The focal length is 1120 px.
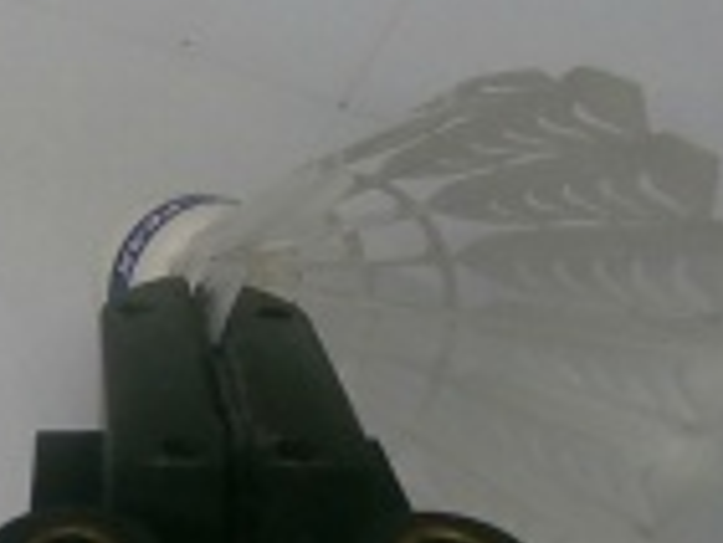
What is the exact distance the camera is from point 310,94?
0.687 ft

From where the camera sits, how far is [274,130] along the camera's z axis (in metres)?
0.207

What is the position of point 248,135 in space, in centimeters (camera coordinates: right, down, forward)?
(-2.1, -2.5, 20.7)

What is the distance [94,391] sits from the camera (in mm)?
186

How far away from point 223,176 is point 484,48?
5.1 centimetres

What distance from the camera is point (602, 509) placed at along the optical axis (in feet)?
0.473

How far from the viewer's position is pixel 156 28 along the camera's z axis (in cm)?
22.0

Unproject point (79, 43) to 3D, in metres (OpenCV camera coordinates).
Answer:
(-0.056, -0.046, 0.221)

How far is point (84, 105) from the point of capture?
0.701ft

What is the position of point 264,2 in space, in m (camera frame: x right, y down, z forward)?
(-0.019, -0.052, 0.220)

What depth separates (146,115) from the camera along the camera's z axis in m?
0.211

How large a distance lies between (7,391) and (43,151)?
50 mm

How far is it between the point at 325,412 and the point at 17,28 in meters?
0.161

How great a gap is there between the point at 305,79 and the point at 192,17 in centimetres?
2.8

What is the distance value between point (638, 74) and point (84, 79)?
100 mm

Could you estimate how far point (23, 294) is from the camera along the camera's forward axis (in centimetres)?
19.6

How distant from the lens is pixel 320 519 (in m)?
0.080
